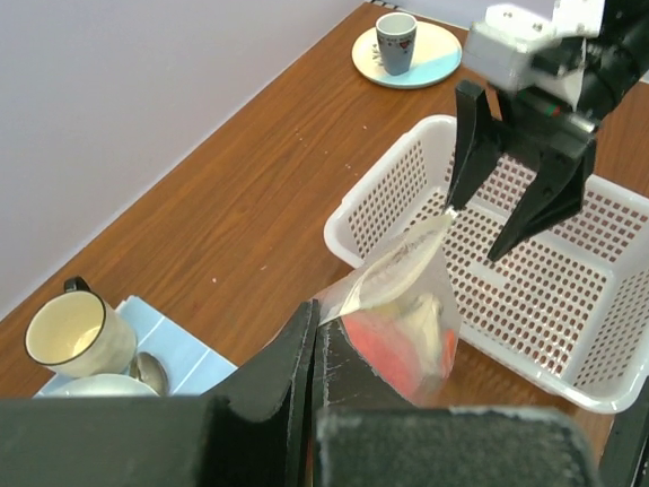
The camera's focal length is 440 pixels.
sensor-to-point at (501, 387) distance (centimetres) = 48.8
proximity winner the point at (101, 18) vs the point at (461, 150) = point at (461, 150)
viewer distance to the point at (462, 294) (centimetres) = 55.1
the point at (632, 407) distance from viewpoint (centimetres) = 46.3
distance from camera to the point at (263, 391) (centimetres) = 7.9
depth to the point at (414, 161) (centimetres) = 59.0
